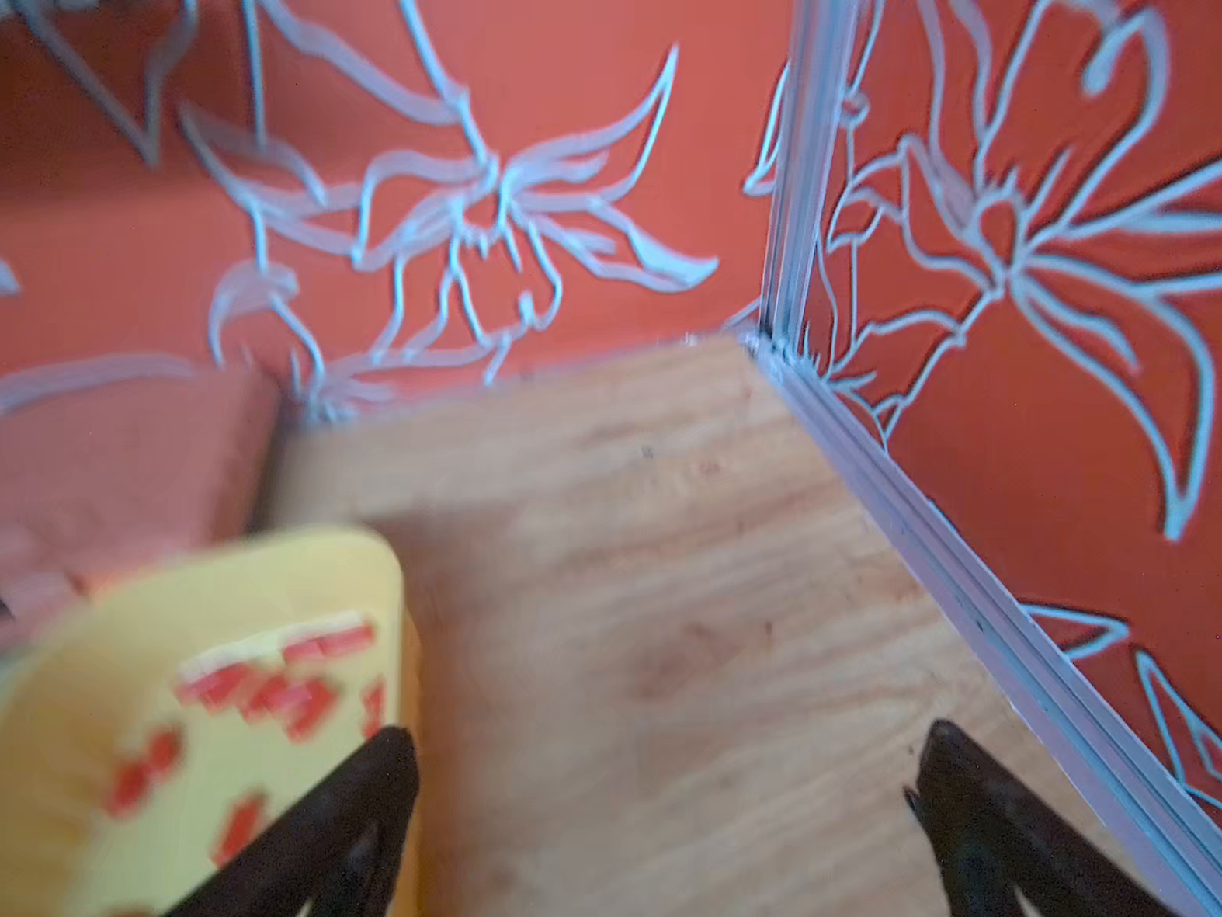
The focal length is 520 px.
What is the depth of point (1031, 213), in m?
0.29
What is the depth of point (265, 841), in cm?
6.9
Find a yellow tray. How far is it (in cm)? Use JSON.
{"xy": [149, 852], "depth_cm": 23.5}
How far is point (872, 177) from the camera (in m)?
0.40
